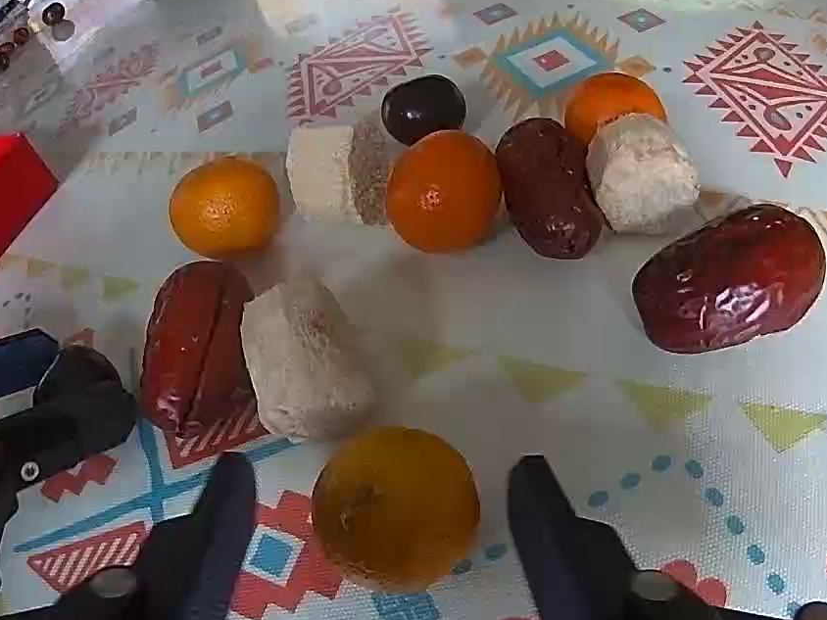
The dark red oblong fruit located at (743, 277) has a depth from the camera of 11.4 centimeters.
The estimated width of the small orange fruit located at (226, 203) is 3.7 centimeters.
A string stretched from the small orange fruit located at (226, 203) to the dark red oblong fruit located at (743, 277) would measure 14.4 centimeters.
